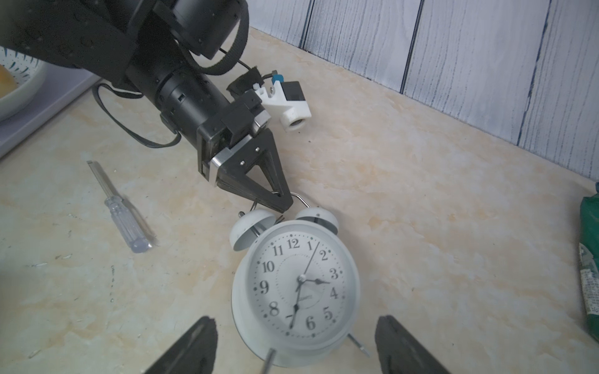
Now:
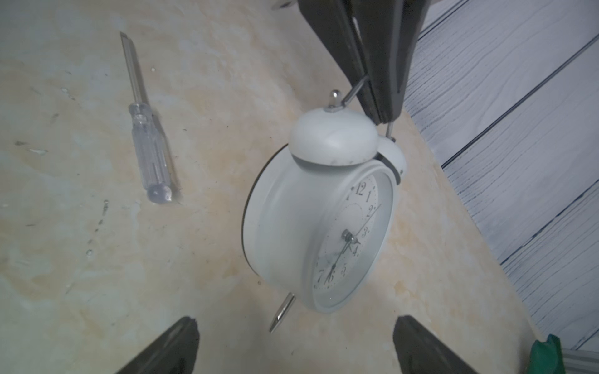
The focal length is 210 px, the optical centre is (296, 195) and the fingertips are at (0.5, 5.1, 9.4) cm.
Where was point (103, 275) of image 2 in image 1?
[124, 310]
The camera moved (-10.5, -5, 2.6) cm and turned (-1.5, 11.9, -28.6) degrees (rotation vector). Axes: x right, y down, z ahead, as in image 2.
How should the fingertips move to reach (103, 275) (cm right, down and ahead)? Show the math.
Same point in image 1: (124, 310)
Lens distortion: small
Without the rotation = (124, 310) rotated by (1.5, -11.9, 28.6) degrees = (-8, 200)
Parallax in x = -8 − 103 = -111 px
Pixels from centre = -8 − 296 = -304 px
Depth = (focal length × move right − pixels from centre × move ahead) ÷ parallax = (210 × (-10.5) − (-304) × 2.6) ÷ (-111) = (-2205 − (-790.4)) ÷ (-111) = -1414.6 ÷ (-111) = 12.7 cm
Right of the camera ≈ -11.8 cm
Down from the camera ≈ 4.4 cm
Offset = (right, down, depth) − fingertips = (-11.8, 4.4, 12.7) − (0.5, 5.1, 9.4) = (-12.3, -0.7, 3.3) cm
Between the fingers? no
